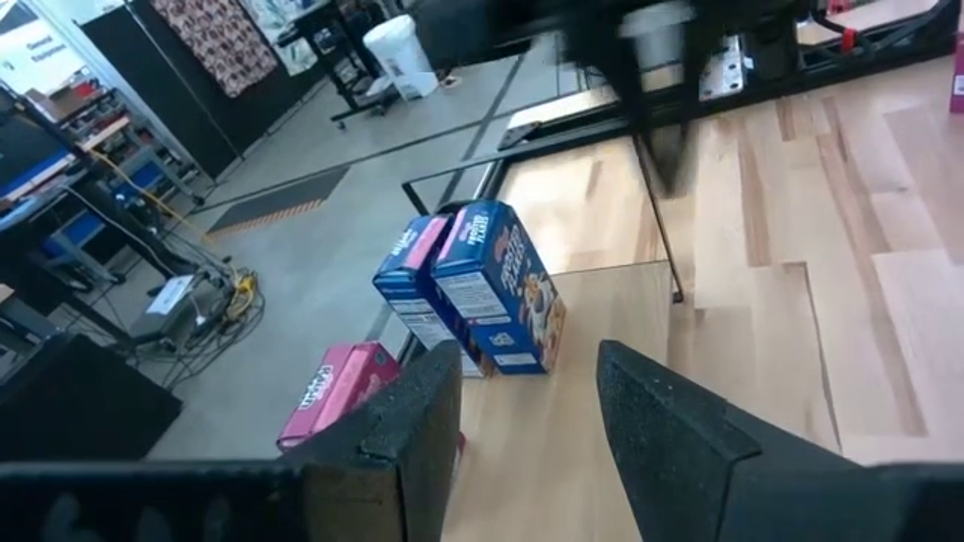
<question>If the gripper moves 10 centimeters in the direction it points, is it still short of the blue box located at column 402, row 280, or not? Write 1 for yes and 0 for no.</question>
<answer>1</answer>
<question>how far sideways is the blue box located at column 402, row 280 from the tool tip</question>
<answer>7.0 centimeters left.</answer>
